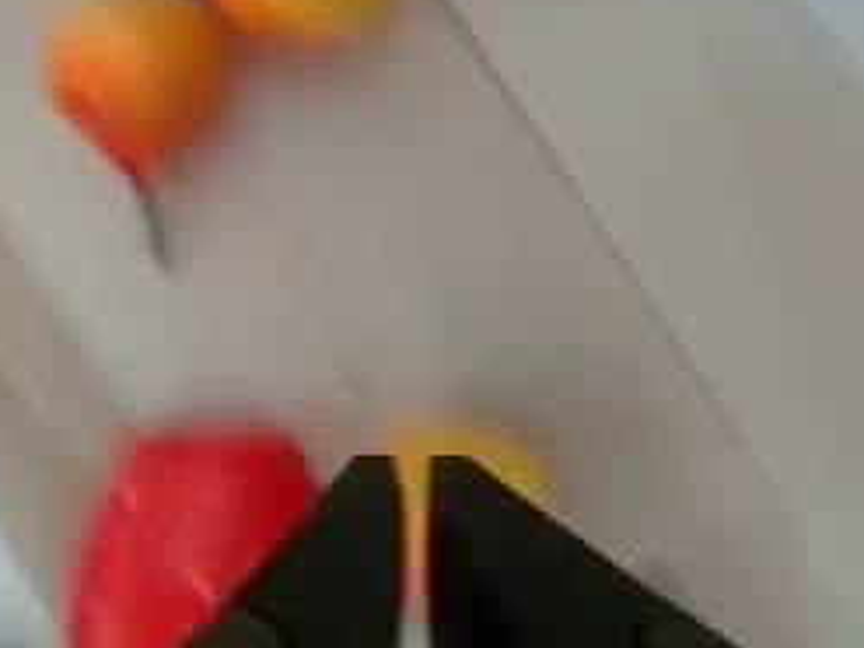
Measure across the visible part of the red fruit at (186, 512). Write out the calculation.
Physical size ≈ 5.2 cm
Opposite edges: (71, 641), (265, 424)
Apparent size = √((265 - 71)² + (641 - 424)²) = 291 px
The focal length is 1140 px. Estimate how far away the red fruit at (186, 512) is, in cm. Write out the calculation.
Distance from the camera = focal length × physical size / apparent size = 1140 × 5.2 / 291 = 20.4 cm
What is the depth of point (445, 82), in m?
0.191
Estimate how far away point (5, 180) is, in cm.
22.2
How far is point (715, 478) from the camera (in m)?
0.184
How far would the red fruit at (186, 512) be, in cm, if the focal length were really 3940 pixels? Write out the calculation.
Distance from the camera = focal length × physical size / apparent size = 3940 × 5.2 / 291 = 70.4 cm
